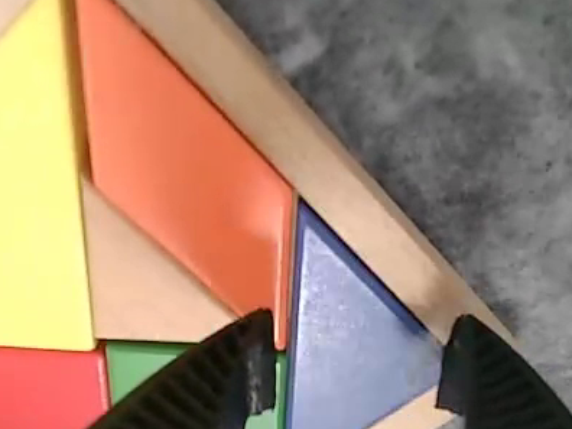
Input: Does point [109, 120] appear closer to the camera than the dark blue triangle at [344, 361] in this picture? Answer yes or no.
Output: Yes
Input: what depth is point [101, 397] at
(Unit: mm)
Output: Maybe 150 mm.
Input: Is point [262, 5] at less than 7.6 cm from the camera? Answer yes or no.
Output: No
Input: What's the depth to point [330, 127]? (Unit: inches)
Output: Around 4.9 in.
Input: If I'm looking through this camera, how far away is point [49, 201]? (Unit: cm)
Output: 12.5 cm.
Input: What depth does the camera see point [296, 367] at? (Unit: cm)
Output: About 13.8 cm.
